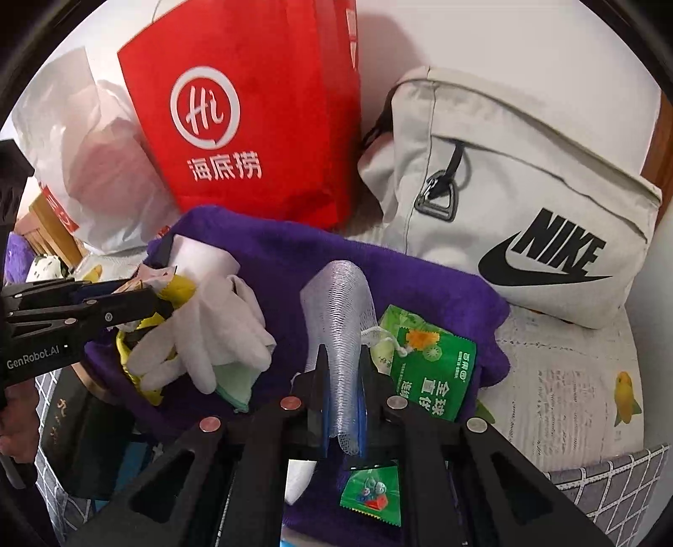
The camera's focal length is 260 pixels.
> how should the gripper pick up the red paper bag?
Grip it gently near the top edge and lift slowly so the paper doesn't crush or tear.
> From this vantage point, how far off is the towel at (x=420, y=274) (inches)? Digits only.
7.7
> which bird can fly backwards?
the hummingbird
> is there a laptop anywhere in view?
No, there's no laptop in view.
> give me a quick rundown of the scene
A black gripper is reaching over a purple cloth with white gloves, a silvery mesh item and green packets on it. Behind it are a white plastic bag, a red paper bag with Chinese writing and a pale Nike bag, all near a white wall.
